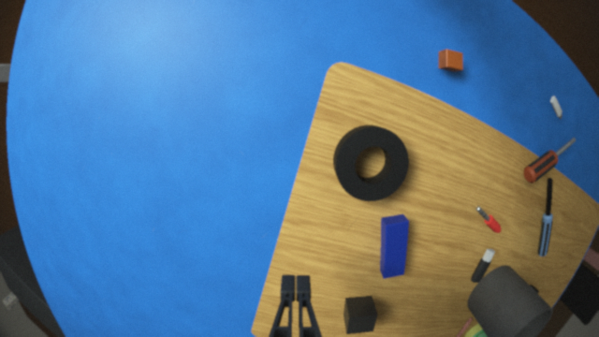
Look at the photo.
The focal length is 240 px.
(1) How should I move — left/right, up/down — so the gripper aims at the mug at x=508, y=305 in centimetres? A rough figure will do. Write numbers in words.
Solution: Right: twenty-six centimetres, down: nine centimetres.
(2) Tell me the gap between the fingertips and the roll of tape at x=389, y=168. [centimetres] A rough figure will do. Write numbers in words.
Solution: Twelve centimetres.
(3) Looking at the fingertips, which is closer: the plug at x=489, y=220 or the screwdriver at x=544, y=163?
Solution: The plug.
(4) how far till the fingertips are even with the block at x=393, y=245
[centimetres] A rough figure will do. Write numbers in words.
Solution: Five centimetres.
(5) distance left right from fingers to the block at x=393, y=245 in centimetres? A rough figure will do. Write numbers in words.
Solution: Right: nine centimetres.
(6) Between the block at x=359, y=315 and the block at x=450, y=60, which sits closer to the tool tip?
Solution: The block at x=359, y=315.
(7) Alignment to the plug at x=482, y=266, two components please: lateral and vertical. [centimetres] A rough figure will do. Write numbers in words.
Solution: Right: twenty-four centimetres, down: six centimetres.
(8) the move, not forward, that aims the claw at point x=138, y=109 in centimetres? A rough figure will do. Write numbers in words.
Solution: Left: sixteen centimetres, up: thirteen centimetres.
